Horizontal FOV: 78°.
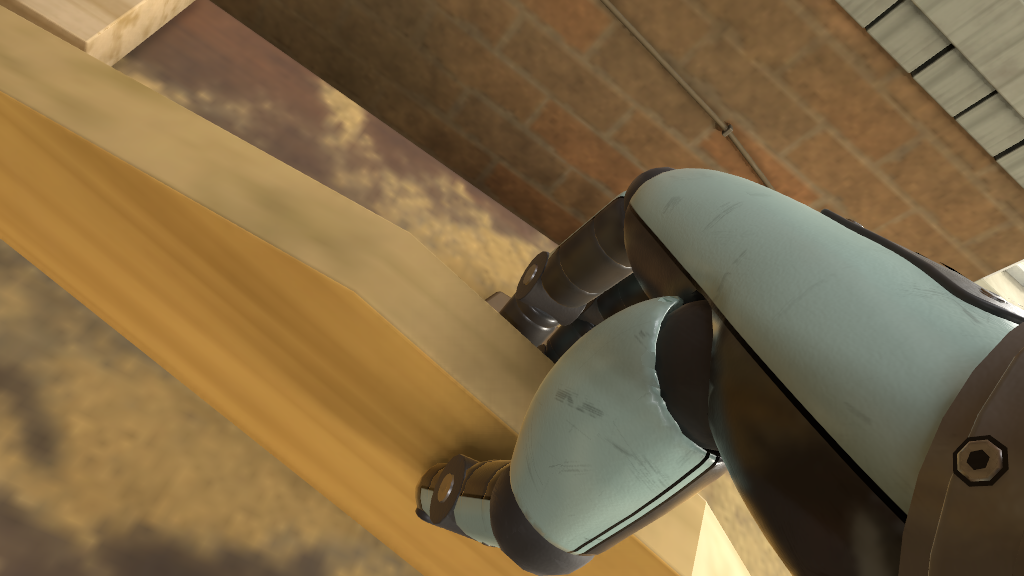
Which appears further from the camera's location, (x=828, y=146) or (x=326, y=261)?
(x=828, y=146)

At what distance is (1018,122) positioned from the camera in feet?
2.932

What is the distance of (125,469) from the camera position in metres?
0.213

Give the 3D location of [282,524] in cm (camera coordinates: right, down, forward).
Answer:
(-8.5, 8.7, 23.2)

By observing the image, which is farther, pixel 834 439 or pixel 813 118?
pixel 813 118

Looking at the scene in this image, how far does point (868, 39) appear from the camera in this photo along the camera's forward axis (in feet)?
2.890

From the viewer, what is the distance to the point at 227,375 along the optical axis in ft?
0.616

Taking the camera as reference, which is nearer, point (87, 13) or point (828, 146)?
point (87, 13)

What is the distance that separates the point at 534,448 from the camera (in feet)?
0.339

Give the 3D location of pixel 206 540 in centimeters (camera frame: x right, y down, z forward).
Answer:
(-10.5, 8.7, 21.6)

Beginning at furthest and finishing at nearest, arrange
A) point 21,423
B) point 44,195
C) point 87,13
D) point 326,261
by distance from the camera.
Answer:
1. point 87,13
2. point 21,423
3. point 44,195
4. point 326,261

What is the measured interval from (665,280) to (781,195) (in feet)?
0.082

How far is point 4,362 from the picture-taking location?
0.683 ft

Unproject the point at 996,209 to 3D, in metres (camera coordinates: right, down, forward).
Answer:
(0.784, -0.127, 1.016)

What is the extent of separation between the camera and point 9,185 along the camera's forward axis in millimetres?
171

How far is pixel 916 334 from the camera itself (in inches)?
2.51

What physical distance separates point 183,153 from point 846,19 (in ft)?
3.153

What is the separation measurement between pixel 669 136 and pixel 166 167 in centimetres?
100.2

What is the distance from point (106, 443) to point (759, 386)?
222 mm

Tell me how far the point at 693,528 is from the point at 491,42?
38.08 inches

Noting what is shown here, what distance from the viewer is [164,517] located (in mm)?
212

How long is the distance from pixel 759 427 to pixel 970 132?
43.02 inches

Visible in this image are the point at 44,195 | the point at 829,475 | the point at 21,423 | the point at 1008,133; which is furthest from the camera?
the point at 1008,133
